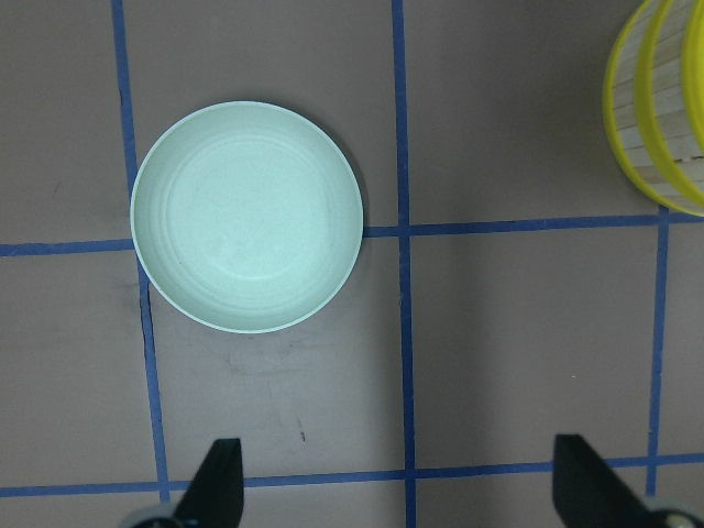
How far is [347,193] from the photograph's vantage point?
1.472 ft

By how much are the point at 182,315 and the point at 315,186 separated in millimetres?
173

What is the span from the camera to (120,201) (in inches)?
18.13

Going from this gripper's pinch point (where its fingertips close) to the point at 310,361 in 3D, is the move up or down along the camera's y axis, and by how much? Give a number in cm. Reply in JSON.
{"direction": "down", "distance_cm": 3.5}

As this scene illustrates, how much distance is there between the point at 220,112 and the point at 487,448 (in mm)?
401

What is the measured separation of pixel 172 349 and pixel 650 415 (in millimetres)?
468

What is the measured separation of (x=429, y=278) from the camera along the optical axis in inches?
18.72

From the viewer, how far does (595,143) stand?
0.462 metres

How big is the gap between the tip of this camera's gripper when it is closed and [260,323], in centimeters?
32.1

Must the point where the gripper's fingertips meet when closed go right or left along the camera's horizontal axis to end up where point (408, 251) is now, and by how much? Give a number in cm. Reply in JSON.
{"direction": "right", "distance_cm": 3.6}

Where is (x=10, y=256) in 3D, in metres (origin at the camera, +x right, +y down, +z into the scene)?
(-0.318, -0.006, 0.465)

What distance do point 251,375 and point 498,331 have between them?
0.785 feet

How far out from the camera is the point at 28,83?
0.444 meters

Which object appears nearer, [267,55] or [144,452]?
[267,55]

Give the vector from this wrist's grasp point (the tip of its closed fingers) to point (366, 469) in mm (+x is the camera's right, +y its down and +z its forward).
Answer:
(-2, 145, 340)

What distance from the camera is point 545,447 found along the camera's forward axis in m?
0.501

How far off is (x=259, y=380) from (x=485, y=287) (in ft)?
0.761

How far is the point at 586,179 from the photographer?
466mm

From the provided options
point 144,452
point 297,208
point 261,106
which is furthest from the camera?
point 144,452

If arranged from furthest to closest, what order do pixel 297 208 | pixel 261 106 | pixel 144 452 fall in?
pixel 144 452, pixel 297 208, pixel 261 106

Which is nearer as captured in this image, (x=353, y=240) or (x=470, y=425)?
(x=353, y=240)

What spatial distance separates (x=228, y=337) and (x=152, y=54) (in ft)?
0.857

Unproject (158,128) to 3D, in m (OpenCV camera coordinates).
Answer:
(-0.176, -0.120, 0.452)

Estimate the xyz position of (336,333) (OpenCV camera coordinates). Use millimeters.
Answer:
(-20, 67, 481)

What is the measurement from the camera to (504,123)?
0.458 metres

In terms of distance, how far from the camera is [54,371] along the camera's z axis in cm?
48.1

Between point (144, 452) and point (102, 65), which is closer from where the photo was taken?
point (102, 65)
